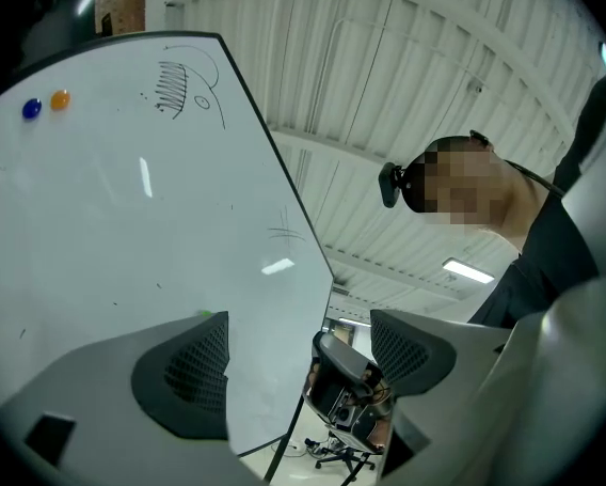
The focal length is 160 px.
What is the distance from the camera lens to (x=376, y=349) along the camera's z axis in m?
0.08

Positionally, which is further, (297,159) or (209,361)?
(297,159)

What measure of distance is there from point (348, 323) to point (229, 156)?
614.6cm

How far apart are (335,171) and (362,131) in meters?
0.50

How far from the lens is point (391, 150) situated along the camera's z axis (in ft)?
4.18

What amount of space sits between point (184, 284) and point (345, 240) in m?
2.46

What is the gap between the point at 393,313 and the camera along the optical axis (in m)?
0.07

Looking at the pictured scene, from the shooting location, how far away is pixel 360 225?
2.17 meters

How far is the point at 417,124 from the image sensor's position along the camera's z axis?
100.4cm

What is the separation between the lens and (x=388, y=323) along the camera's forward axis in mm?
68

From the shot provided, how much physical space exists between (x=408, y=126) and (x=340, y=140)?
0.63 meters

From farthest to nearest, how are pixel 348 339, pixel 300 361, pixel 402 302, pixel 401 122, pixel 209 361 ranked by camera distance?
pixel 348 339
pixel 402 302
pixel 401 122
pixel 300 361
pixel 209 361

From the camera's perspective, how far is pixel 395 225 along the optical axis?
1970mm

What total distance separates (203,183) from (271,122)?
1.55 m

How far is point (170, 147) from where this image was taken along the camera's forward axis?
197 millimetres

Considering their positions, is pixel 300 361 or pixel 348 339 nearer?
pixel 300 361

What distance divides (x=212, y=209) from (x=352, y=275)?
327.5 cm

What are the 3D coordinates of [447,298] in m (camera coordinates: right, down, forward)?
(3.188, 1.272, 2.775)

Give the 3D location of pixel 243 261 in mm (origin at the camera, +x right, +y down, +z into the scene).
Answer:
(-137, 43, 360)

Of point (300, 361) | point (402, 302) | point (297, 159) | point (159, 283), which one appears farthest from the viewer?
point (402, 302)

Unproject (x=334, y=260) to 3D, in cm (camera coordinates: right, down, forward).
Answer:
(54.9, 30.2, 278.2)

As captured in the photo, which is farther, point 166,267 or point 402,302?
point 402,302

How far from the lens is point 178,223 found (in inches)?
8.96
